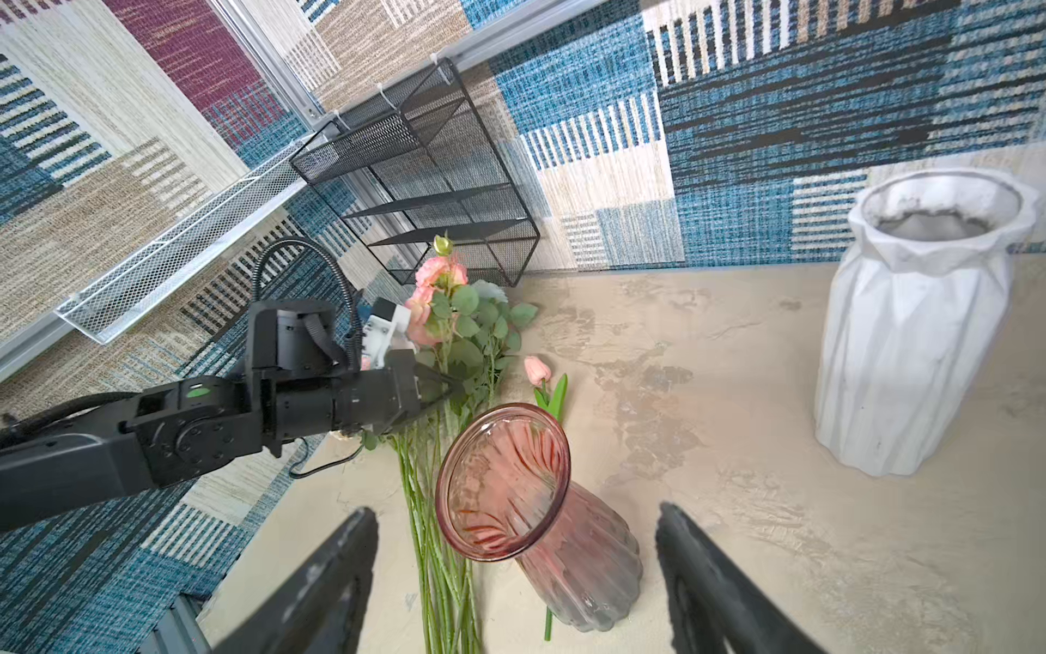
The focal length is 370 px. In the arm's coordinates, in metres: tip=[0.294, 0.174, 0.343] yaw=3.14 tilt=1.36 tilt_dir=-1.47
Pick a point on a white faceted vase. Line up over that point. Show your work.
White faceted vase: at (917, 339)
Going straight down, the gripper lands: below the picture
Gap right in the picture ≈ 0.196 m
Gap up in the picture ≈ 0.124 m
Picture right, in the arm's axes = (cos(yaw), sin(yaw)) = (cos(3.14), sin(3.14)) = (-1.000, 0.002)
Picture up, in the arm's axes = (-sin(yaw), cos(yaw)) = (-0.002, -1.000)
Move = gap right × picture right + gap up × picture up = 0.196 × (-1.000, 0.002) + 0.124 × (-0.002, -1.000) = (-0.196, -0.124) m
Target = tip + move = (0.294, 0.174) + (-0.196, -0.124) = (0.098, 0.050) m
Distance to move = √((-0.196)² + (-0.124)²) = 0.232 m
Lined up before moving (within 0.02 m)? 0.232 ≥ 0.02, so no
